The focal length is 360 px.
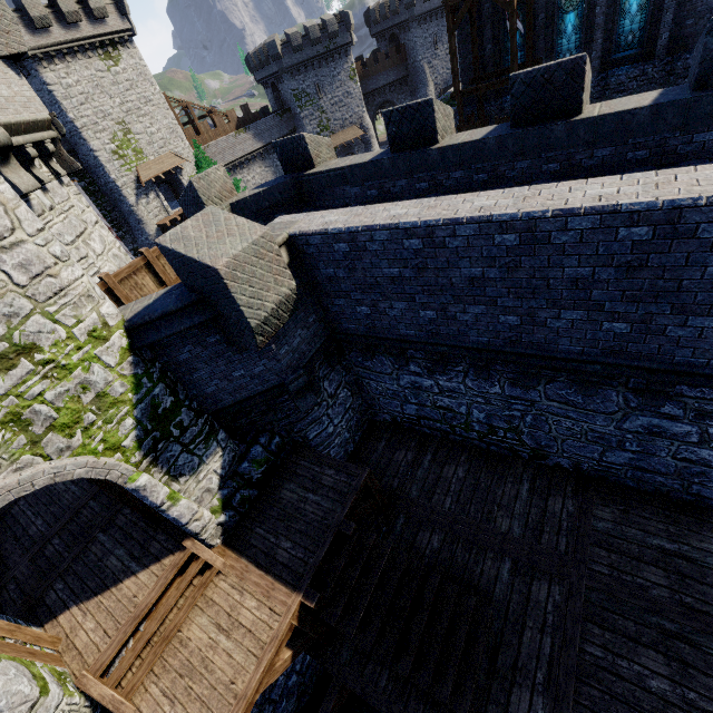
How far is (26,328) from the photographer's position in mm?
5109

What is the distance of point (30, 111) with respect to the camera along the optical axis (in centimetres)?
902

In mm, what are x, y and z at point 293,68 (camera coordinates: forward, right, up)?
(43500, -7680, 35140)

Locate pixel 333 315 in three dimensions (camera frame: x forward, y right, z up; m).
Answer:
(8.46, -0.54, 0.97)

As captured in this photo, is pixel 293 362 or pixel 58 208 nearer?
pixel 293 362

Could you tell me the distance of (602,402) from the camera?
7059mm

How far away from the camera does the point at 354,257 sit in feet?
22.6

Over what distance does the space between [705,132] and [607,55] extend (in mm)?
21538

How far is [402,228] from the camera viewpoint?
596cm

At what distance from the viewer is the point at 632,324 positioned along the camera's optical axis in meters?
5.21

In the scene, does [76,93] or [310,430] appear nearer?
[310,430]

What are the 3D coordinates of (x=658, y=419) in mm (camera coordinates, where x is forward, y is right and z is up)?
(6691, 5677, -1181)

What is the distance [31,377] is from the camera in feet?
17.2

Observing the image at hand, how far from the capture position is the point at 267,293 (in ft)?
21.0

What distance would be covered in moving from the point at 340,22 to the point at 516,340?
55335 millimetres

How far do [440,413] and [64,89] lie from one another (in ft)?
133

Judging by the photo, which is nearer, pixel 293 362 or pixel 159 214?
pixel 293 362

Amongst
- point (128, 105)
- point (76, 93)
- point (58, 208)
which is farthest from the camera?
point (128, 105)

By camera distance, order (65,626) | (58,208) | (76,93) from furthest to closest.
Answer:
(76,93)
(58,208)
(65,626)

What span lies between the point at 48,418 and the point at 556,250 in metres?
7.93

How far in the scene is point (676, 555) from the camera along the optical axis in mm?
7195

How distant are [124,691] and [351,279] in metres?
8.70

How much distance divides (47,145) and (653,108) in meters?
13.8
